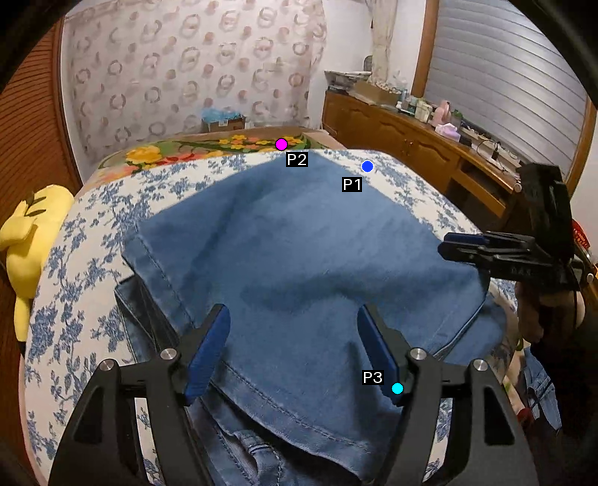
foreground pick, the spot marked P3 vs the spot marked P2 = The spot marked P3
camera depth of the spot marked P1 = 0.416 m
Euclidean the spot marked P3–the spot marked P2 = 1.309 m
